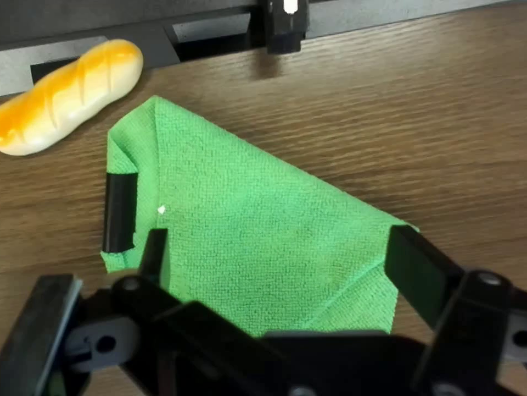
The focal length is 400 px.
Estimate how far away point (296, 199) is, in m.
0.239
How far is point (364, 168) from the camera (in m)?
0.246
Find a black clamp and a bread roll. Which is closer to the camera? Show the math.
Black clamp: pixel (286, 32), depth: about 21.2 cm
Bread roll: pixel (63, 99), depth: about 23.5 cm
Depths: 21.2 < 23.5
Answer: black clamp
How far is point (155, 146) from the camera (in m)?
0.243
